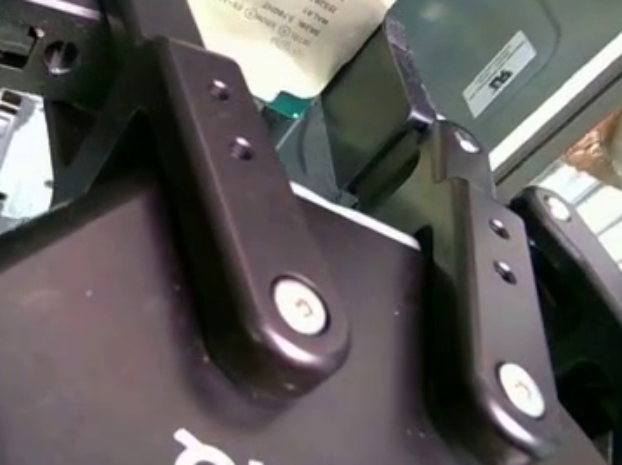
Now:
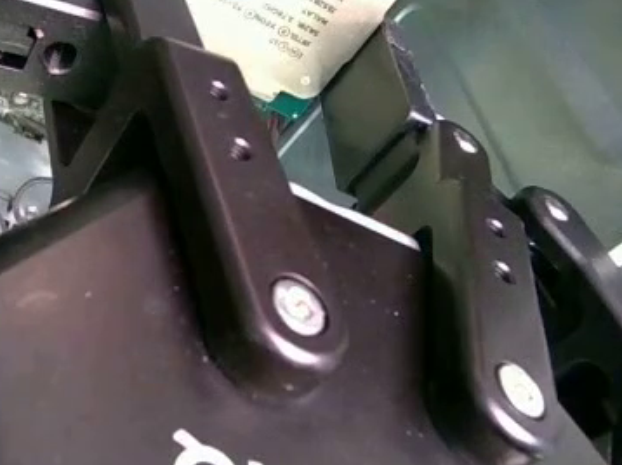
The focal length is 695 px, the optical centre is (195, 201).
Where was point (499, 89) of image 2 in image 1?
out of view
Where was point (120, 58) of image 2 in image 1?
on the gripper
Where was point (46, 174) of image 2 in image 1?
hidden
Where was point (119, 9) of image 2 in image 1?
on the gripper
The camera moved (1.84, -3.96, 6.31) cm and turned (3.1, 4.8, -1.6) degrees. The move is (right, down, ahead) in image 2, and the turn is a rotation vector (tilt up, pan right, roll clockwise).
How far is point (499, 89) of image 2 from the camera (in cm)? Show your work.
Same point in image 1: out of view, so can't triangulate
Depth by eye ≈ 19.4 cm
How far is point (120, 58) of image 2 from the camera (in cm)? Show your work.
Same point in image 1: it moves with the camera, so can't triangulate
Depth by eye ≈ 9.4 cm
